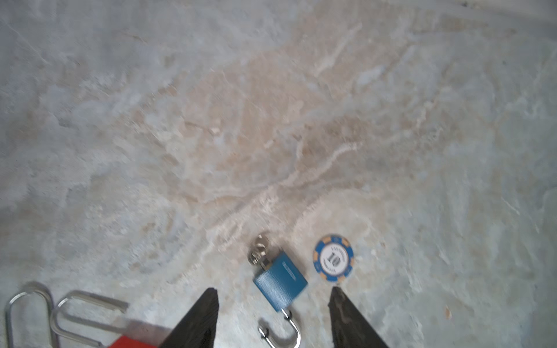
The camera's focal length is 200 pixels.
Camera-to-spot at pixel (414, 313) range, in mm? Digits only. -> 194
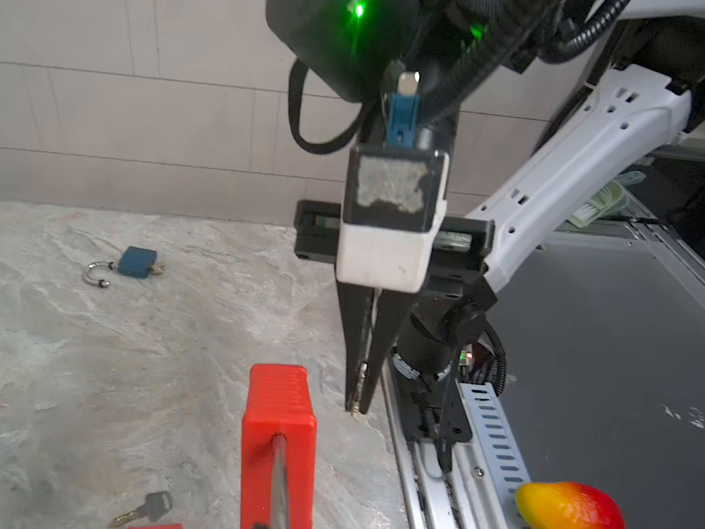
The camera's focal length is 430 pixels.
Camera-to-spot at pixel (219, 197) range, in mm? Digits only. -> 717
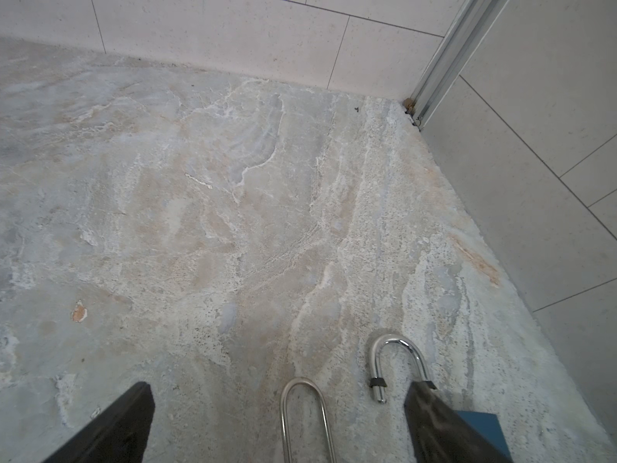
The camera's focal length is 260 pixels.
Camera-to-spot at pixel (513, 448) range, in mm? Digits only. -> 171
